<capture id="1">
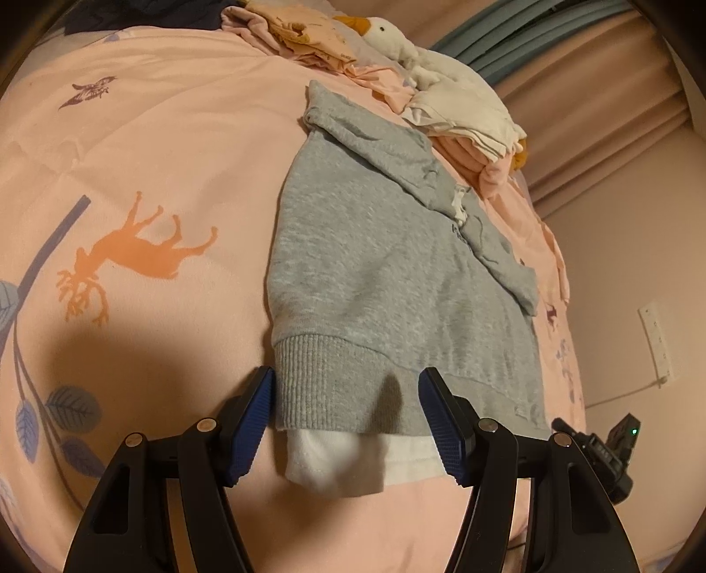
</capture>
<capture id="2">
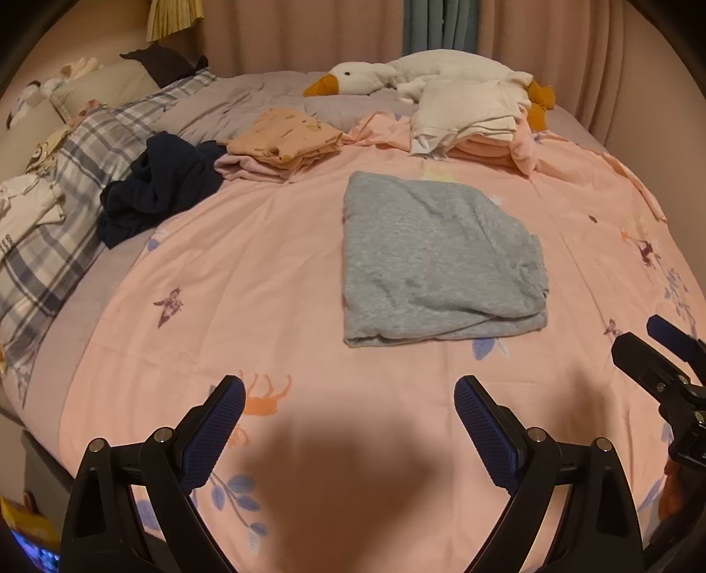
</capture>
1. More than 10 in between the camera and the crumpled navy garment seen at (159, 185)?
yes
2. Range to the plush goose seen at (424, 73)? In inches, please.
23.8 in
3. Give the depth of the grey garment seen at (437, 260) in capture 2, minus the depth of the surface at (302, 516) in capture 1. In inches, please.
7.4 in
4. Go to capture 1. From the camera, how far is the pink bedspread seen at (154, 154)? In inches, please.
4.4 in
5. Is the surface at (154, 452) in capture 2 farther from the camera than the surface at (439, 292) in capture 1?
no
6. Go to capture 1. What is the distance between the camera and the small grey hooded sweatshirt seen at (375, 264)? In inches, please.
7.0 in
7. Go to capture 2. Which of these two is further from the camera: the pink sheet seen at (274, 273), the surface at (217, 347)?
the pink sheet seen at (274, 273)
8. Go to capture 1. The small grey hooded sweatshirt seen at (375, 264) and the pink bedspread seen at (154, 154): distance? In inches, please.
6.3 in
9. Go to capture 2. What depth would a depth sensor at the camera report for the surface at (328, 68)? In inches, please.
36.7 in
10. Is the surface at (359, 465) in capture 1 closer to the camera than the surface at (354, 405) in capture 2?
yes
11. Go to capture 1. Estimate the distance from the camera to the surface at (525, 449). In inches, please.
2.5 in
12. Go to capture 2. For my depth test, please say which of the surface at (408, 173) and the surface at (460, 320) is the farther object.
the surface at (408, 173)
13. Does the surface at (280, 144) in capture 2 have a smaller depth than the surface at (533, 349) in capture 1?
no
